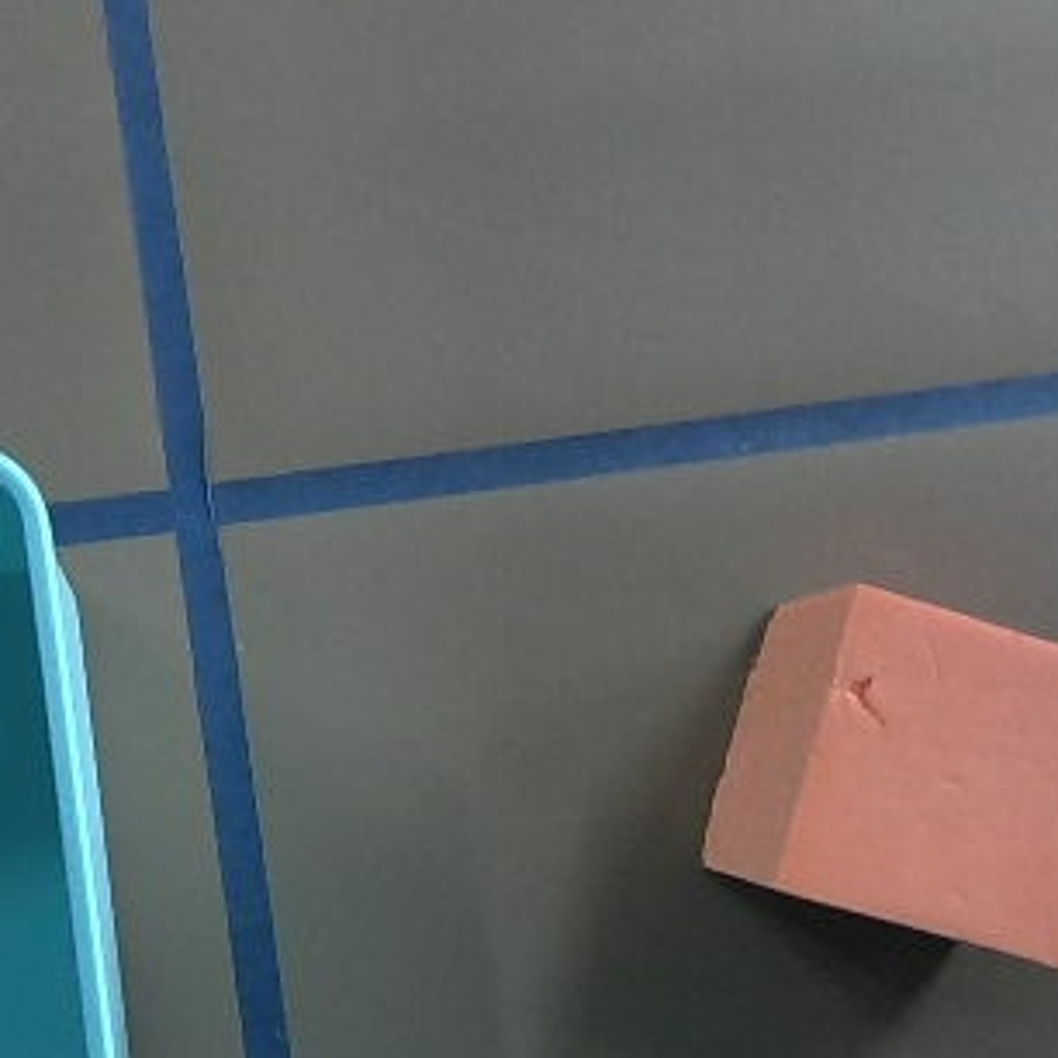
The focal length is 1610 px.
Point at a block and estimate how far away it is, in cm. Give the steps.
Location: (935, 769)
Opposite edges: (891, 921), (974, 621)
Apparent size = sqrt((974 - 891)^2 + (921 - 621)^2) = 311 px
Real size ≈ 5.9 cm
Depth = focal length * real size / apparent size = 1610 * 5.9 / 311 = 30.5 cm
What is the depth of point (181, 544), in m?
0.362
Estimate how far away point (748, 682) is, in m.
0.364
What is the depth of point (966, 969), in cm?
36.5
